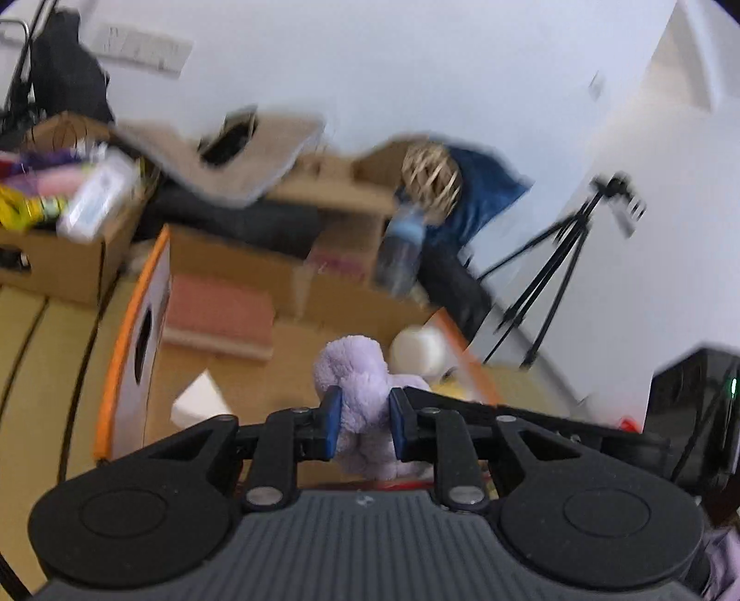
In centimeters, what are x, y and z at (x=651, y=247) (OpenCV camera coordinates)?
(151.4, -33.6, 134.8)

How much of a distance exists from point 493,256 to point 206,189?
112.8 cm

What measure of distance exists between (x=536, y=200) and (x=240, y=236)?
1.162 m

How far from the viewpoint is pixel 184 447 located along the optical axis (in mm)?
79

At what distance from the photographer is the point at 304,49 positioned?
621mm

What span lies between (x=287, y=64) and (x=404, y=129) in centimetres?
35.6

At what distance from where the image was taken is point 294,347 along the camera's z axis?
1.123ft

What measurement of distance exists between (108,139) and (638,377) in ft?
7.358

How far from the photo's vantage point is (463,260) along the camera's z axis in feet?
2.813

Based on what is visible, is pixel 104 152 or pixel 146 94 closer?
pixel 104 152

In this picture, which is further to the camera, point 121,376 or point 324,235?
point 324,235

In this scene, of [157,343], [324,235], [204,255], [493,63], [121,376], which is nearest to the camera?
[121,376]

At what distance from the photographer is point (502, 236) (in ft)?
3.945

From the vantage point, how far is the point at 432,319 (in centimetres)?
42.7

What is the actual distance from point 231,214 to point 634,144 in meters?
1.721

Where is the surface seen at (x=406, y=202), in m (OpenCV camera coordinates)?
(0.096, -0.261, 0.806)

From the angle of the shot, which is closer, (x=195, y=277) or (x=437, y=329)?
(x=195, y=277)

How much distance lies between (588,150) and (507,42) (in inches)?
23.91

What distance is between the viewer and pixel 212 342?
262mm

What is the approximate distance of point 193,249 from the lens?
28.5 cm

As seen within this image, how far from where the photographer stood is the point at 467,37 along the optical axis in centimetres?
68.8

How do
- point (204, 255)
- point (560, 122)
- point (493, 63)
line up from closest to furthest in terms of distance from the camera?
point (204, 255)
point (493, 63)
point (560, 122)

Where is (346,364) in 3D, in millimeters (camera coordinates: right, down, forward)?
(-9, 24, 154)
